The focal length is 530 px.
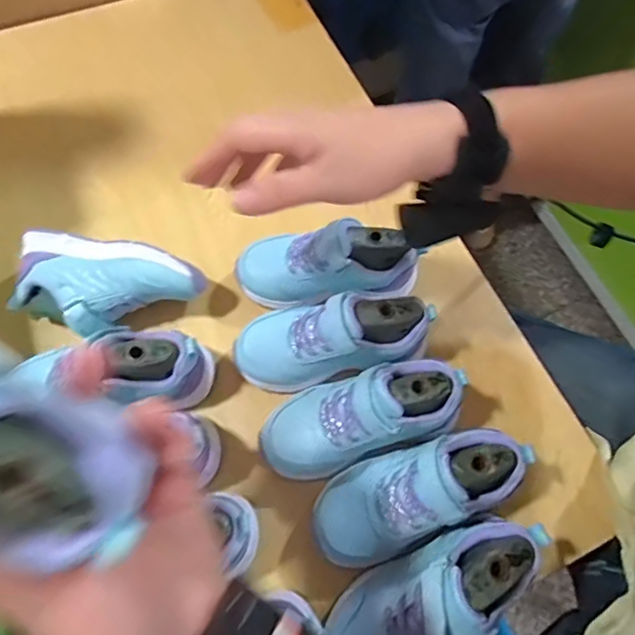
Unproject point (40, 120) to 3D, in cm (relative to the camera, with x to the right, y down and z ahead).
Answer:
(-32.1, -23.0, 60.8)

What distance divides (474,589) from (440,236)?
0.230 m

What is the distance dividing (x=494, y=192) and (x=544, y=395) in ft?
0.751

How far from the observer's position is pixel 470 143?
310mm

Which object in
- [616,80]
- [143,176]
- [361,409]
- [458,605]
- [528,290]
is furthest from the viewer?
[528,290]

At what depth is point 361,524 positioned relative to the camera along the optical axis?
1.344 ft

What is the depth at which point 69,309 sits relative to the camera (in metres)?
0.471

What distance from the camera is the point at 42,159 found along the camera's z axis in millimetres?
587

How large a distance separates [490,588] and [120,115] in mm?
594

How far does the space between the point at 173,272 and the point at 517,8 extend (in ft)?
2.318

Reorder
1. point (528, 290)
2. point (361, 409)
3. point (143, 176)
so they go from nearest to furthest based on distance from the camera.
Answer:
point (361, 409) < point (143, 176) < point (528, 290)

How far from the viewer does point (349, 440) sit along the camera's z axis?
16.62 inches

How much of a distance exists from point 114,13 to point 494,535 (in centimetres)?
71.8

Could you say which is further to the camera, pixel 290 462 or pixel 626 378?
pixel 626 378

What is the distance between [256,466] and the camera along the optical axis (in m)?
0.475

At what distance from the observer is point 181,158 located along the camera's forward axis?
0.590 m

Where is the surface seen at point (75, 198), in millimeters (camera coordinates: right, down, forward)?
(-261, -130, 574)

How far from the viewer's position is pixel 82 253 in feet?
1.560

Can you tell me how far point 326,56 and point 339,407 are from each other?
18.29 inches

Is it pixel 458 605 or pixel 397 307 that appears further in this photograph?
pixel 397 307

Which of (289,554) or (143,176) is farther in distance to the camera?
(143,176)

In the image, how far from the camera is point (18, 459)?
0.185 m

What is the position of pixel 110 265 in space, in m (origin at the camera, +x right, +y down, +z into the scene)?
(-0.180, -0.047, 0.470)
